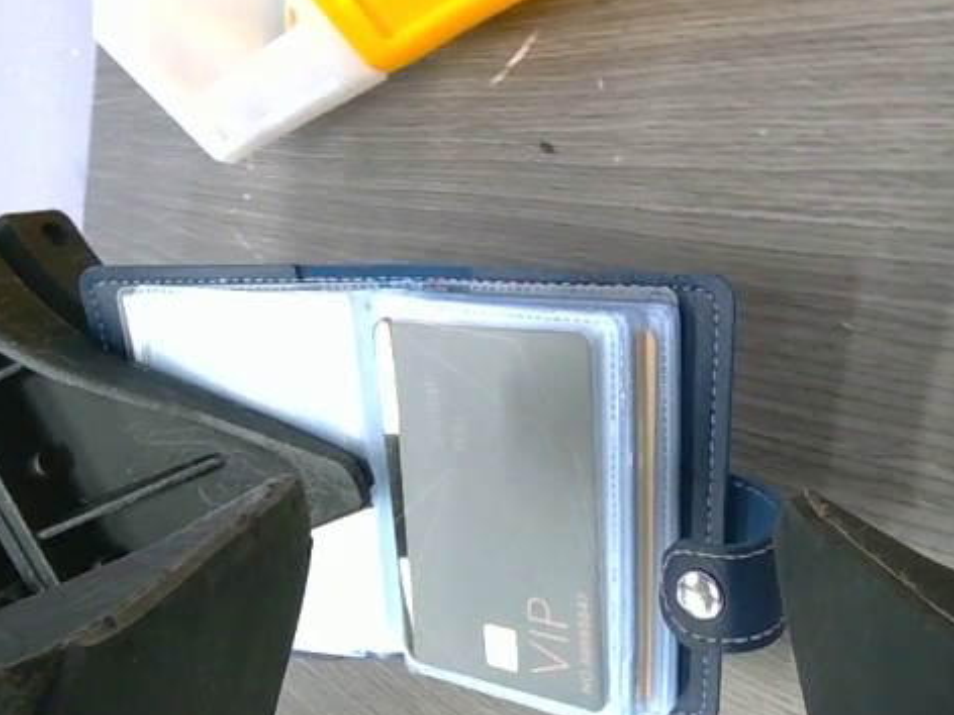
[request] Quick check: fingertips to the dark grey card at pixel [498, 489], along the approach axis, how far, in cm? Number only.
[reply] 2.7
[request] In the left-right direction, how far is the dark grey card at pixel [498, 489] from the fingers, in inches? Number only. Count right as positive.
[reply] -0.4
